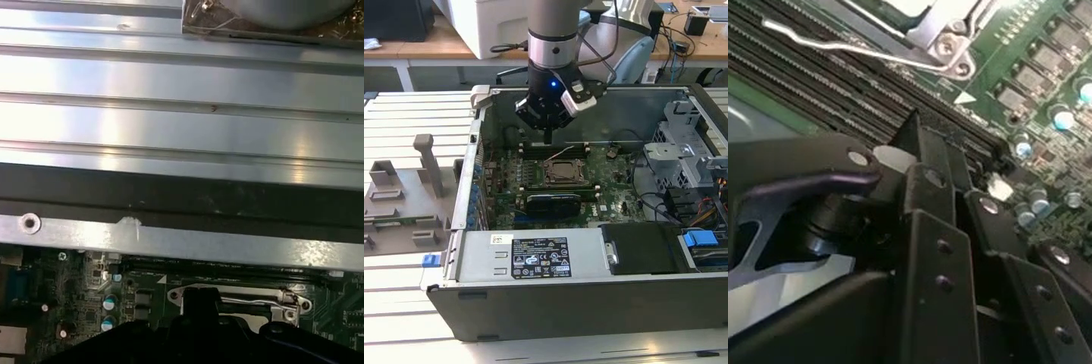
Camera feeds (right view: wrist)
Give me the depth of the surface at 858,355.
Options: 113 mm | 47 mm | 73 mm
73 mm
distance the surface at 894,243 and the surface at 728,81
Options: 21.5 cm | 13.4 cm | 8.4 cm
13.4 cm
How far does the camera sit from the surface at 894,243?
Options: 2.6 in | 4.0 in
4.0 in
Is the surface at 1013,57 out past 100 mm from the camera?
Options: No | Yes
Yes
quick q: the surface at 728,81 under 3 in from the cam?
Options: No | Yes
No
